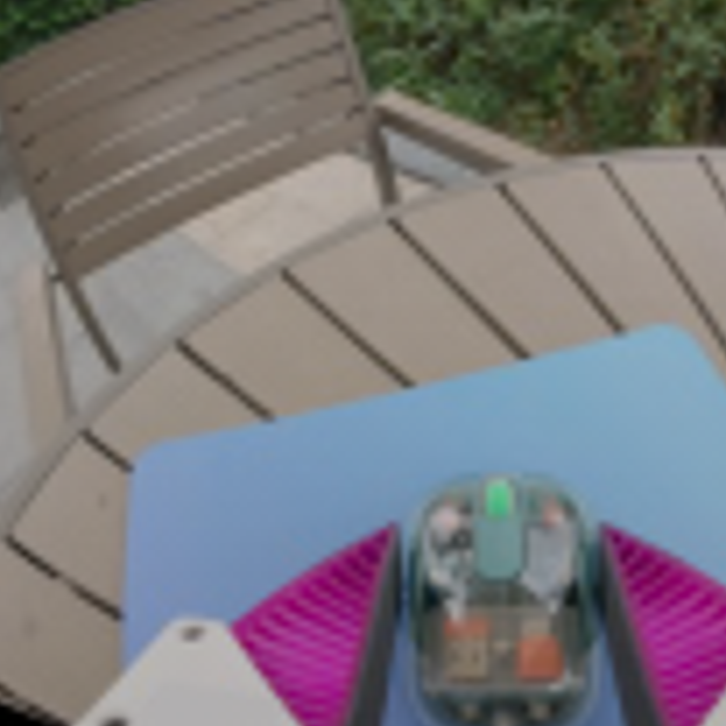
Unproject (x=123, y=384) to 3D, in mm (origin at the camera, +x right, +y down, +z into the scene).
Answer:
(-130, 14, 314)

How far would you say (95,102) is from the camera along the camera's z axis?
0.655 meters

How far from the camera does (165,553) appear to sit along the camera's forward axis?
23.5 centimetres

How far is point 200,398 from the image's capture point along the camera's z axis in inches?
11.68

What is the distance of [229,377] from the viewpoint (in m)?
0.303

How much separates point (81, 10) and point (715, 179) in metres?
2.992

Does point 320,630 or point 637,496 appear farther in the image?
point 637,496

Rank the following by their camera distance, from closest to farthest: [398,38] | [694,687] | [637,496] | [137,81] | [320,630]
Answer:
[694,687] → [320,630] → [637,496] → [137,81] → [398,38]

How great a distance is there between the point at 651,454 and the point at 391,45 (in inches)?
82.58

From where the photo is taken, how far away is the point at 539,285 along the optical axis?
1.001ft

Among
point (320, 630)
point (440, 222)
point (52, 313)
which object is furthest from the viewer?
point (52, 313)

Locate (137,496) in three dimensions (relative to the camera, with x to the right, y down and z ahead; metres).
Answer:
(-0.102, 0.060, 0.256)

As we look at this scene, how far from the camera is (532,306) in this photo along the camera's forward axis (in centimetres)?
29.6

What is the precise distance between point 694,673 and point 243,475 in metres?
0.198

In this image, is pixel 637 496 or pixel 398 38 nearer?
pixel 637 496

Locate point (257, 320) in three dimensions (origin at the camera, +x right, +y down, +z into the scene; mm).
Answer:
(-57, -22, 329)

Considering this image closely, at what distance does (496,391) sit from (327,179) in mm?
1790

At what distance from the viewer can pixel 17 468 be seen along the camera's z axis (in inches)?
52.23

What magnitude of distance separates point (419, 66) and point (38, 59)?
1.646 metres

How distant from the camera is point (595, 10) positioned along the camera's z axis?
5.006 ft

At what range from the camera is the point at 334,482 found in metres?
0.243

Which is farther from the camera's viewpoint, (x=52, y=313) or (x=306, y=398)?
(x=52, y=313)

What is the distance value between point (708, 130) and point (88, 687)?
69.97 inches
